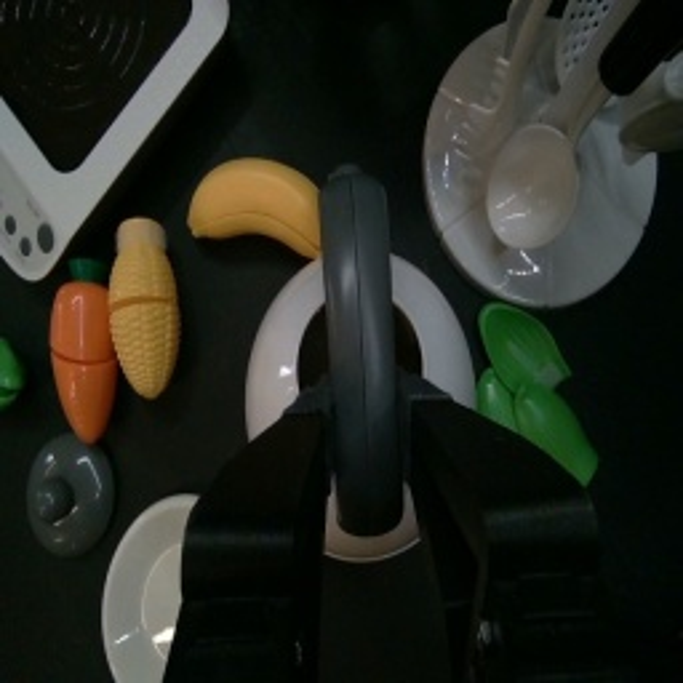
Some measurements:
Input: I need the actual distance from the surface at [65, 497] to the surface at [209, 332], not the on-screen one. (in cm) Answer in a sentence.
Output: The distance is about 11.0 cm.
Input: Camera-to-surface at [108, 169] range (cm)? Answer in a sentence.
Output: It's about 23.7 cm away.
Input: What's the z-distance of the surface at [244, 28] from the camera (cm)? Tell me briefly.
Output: About 27.1 cm.
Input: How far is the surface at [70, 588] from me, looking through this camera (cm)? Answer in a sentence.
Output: It's roughly 25.4 cm from the lens.
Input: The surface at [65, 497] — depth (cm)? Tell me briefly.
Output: Close to 24.3 cm.
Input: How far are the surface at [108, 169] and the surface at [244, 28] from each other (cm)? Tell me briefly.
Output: Just about 11.1 cm.
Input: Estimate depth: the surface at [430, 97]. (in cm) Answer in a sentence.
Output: The camera is 26.2 cm from the surface at [430, 97].
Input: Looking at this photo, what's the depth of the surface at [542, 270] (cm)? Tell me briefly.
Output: Around 24.6 cm.
